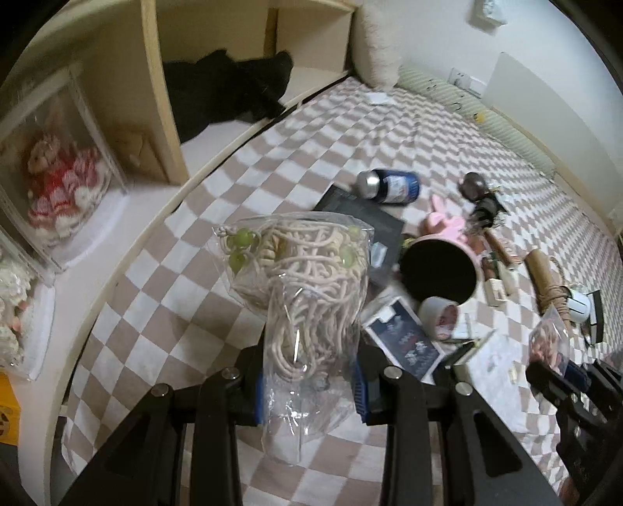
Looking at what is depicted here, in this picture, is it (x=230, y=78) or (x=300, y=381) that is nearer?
(x=300, y=381)

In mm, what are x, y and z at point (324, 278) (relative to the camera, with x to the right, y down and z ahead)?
(6, 4, 93)

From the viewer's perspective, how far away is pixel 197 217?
267 millimetres

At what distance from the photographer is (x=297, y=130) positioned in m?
0.396

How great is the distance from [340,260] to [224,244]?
2.18 inches

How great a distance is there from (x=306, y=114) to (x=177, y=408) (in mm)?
526

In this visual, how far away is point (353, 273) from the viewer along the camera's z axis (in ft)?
0.322

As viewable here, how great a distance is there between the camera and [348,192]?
0.267m

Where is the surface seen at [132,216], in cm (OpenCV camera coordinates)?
(-21.7, -6.3, 23.2)

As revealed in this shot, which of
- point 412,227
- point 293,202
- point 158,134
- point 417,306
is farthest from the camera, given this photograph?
point 412,227

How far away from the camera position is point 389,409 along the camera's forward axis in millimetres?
64

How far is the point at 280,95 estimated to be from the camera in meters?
0.414

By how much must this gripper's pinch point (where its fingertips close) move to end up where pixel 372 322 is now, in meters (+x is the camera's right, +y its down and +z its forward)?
(0.062, 0.019, 0.093)

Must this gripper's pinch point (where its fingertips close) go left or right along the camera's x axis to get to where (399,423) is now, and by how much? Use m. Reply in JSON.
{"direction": "right", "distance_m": 0.025}

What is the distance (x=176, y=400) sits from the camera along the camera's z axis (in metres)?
0.063

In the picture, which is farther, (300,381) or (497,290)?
(497,290)

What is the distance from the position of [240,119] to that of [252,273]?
14.65 inches

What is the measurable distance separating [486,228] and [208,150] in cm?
48.6

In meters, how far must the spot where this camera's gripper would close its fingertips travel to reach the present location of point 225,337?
0.111

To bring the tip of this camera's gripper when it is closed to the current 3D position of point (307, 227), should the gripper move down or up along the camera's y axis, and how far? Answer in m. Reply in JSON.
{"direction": "up", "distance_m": 0.052}

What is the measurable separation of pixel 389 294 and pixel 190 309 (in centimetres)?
21.5

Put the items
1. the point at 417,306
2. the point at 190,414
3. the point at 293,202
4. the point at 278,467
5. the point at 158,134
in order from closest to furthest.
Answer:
the point at 190,414
the point at 278,467
the point at 158,134
the point at 417,306
the point at 293,202

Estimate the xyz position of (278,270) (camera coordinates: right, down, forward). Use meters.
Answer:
(-0.012, 0.001, 0.095)

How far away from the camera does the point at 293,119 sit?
41.2 cm

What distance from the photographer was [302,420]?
85mm

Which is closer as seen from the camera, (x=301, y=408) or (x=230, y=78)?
(x=301, y=408)
